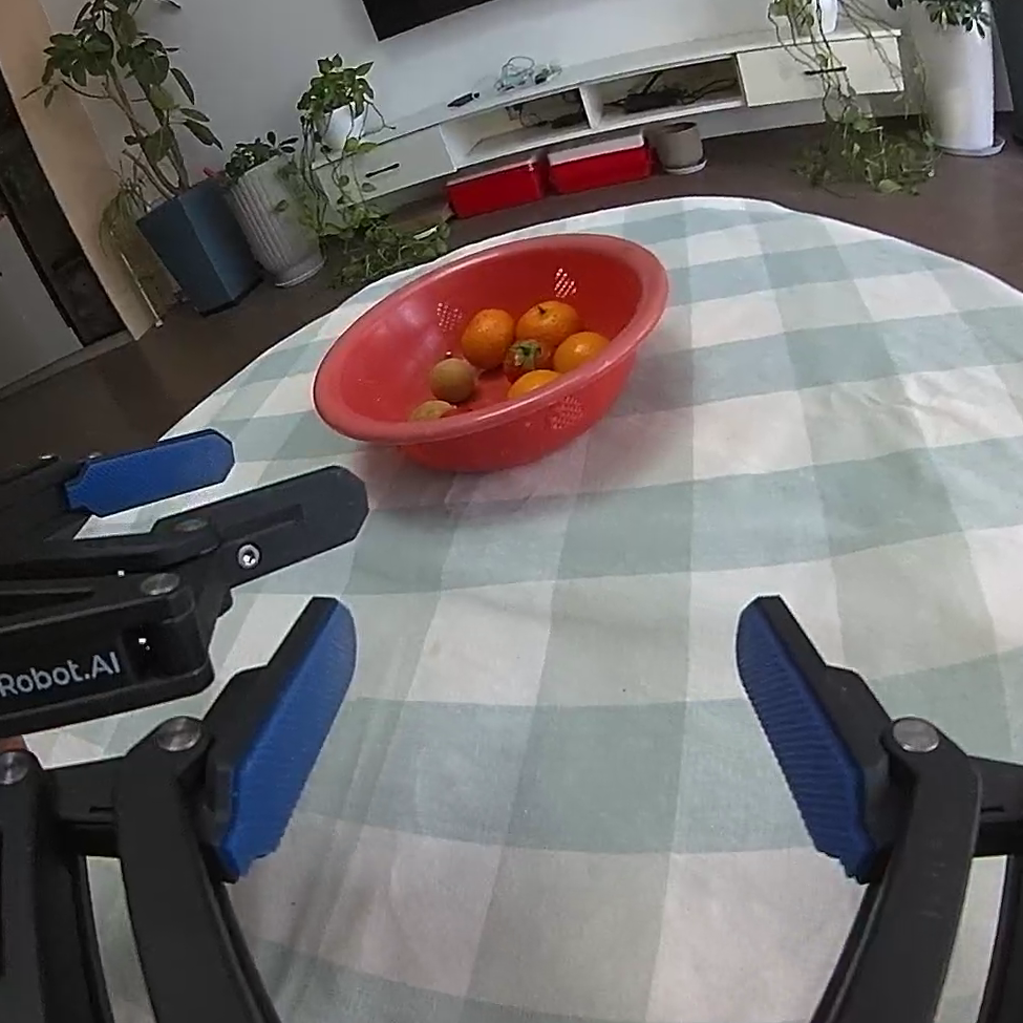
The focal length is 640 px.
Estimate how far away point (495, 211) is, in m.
2.239
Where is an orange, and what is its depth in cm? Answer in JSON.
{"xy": [486, 338], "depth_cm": 38.4}
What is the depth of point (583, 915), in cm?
15.0
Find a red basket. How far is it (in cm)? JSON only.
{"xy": [375, 376], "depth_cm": 37.4}
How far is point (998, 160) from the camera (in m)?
1.543
